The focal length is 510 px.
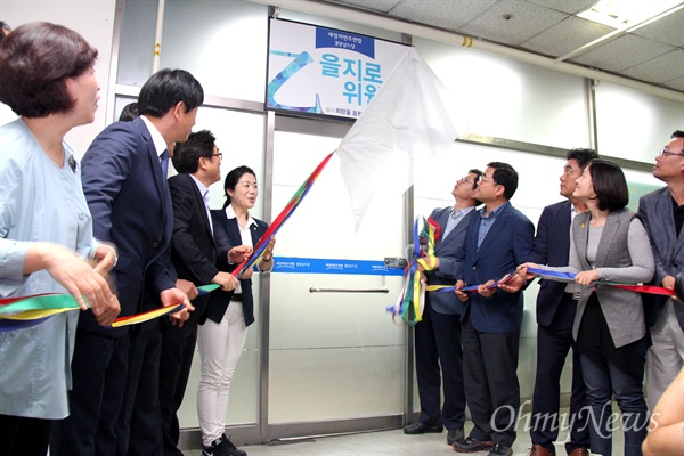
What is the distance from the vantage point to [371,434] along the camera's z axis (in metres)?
3.62

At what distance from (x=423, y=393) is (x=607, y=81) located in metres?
3.54

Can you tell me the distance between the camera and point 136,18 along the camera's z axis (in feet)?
11.1

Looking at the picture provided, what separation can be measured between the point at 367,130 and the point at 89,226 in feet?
3.98

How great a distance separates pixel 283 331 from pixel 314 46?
208cm

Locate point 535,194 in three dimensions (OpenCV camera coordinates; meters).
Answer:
(1.74, -0.30, 4.60)

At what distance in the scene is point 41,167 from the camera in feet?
3.93

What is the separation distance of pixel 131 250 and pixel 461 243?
2418 mm

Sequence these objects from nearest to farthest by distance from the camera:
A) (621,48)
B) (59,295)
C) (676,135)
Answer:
(59,295), (676,135), (621,48)

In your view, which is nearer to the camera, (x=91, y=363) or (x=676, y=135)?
(x=91, y=363)

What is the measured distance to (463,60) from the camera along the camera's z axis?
4.39m

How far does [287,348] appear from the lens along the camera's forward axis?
358 centimetres

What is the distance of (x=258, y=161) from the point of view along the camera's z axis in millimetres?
3623

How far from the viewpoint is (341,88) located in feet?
12.6

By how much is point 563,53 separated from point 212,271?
3.80 m

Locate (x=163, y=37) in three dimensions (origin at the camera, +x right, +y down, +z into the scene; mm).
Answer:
(-1203, -1288, 3451)

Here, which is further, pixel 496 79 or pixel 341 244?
pixel 496 79

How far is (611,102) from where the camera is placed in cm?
507

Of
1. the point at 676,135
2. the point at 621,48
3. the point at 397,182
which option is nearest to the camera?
the point at 397,182

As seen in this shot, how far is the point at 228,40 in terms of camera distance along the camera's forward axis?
3.60 metres

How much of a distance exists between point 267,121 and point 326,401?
6.70 feet

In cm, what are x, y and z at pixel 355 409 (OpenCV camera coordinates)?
(10, 133, 375)

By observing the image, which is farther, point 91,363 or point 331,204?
point 331,204
